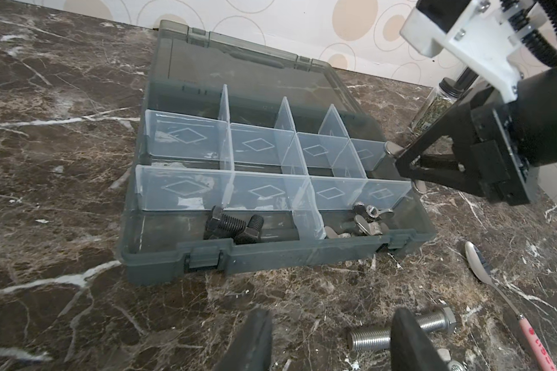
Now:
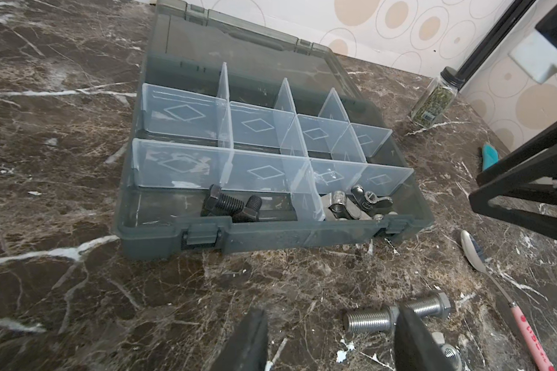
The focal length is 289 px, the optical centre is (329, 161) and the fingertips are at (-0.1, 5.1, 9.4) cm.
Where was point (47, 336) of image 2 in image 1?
[53, 364]
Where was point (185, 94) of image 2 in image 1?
[187, 117]
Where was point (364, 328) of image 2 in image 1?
[368, 347]
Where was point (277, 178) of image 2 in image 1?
[278, 197]
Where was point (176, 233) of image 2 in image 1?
[178, 257]
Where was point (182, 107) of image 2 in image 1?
[184, 131]
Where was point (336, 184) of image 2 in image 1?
[338, 199]
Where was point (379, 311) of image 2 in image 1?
[383, 328]
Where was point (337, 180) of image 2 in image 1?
[338, 196]
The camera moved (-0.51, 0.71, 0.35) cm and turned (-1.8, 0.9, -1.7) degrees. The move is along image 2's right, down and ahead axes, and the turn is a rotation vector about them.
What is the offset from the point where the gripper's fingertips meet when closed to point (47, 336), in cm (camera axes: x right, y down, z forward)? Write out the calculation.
In image 1: (53, 364)
Lens distortion: small
With the camera's turn undone = (53, 364) rotated by (1.8, -0.9, 1.7) degrees = (44, 345)
Parallax in y = 345 - 336 = 9 px, too small to triangulate
Estimated depth ≈ 17.5 cm
Right of the camera ≈ -17.2 cm
Down from the camera ≈ 10.0 cm
Offset = (right, down, depth) - fingertips = (-17.2, 10.0, 17.5) - (-0.1, 5.1, 9.4) = (-17.1, 4.9, 8.1) cm
Between the fingers? no
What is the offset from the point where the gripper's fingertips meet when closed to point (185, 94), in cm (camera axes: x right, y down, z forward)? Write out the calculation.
In image 1: (187, 117)
Lens distortion: small, but non-square pixels can throw off triangulation
Estimated depth ≈ 27.0 cm
Right of the camera ≈ -13.4 cm
Down from the camera ≈ -5.8 cm
Offset = (right, down, depth) - fingertips = (-13.4, -5.8, 27.0) - (-0.1, 5.1, 9.4) = (-13.3, -10.9, 17.6) cm
Between the fingers? no
